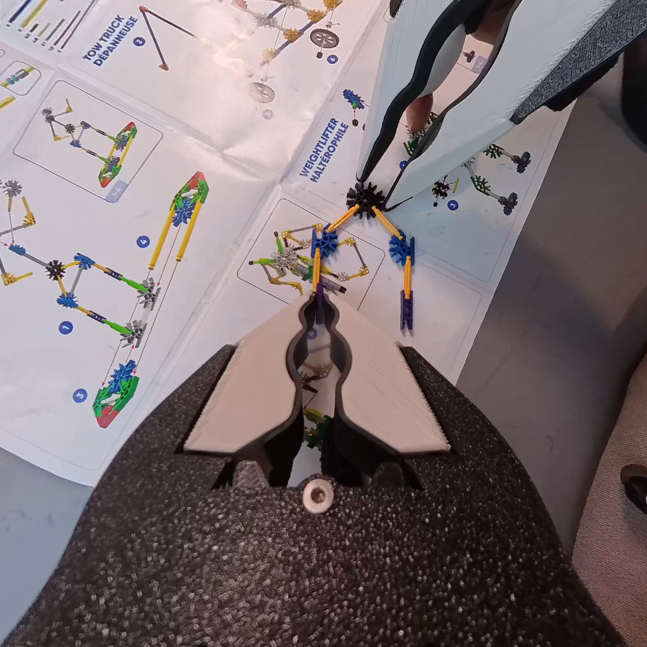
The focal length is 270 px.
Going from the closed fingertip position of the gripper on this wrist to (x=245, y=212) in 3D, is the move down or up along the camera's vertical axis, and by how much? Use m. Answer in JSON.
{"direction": "up", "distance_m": 0.050}

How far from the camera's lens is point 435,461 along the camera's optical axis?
6.2cm

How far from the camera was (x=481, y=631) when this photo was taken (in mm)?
38

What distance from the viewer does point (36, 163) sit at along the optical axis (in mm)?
151

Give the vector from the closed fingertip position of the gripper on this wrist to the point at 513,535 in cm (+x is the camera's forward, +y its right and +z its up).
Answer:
(-10.3, 3.5, -5.4)

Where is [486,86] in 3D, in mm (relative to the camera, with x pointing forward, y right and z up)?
(108, 65, 94)

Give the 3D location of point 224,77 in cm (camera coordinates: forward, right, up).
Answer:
(16.7, -6.1, 15.1)

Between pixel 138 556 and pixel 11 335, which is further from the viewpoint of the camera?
pixel 11 335

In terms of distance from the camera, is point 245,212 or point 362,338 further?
point 245,212

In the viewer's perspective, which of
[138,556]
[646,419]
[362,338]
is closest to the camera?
[138,556]

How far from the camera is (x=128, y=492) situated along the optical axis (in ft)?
0.183

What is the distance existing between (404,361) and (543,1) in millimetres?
130

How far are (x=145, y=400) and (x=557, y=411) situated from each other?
22.7cm

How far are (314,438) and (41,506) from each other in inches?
5.32

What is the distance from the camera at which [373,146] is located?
141 mm

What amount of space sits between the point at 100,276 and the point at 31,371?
5.8 cm

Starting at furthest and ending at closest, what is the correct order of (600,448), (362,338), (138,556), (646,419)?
1. (600,448)
2. (646,419)
3. (362,338)
4. (138,556)

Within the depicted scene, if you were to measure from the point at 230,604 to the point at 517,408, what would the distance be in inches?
6.65

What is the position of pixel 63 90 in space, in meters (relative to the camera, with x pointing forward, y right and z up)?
(0.157, -0.151, 0.135)

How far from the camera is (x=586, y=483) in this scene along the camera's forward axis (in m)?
0.151

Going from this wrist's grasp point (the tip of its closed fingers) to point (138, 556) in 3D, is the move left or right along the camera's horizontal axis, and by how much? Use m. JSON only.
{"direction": "left", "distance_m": 0.030}

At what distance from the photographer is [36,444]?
0.439 feet

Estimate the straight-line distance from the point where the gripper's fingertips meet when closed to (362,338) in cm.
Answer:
5.7

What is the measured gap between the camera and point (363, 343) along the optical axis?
0.323ft

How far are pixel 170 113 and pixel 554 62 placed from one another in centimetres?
18.7

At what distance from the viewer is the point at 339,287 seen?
157mm

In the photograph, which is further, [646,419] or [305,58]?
[305,58]
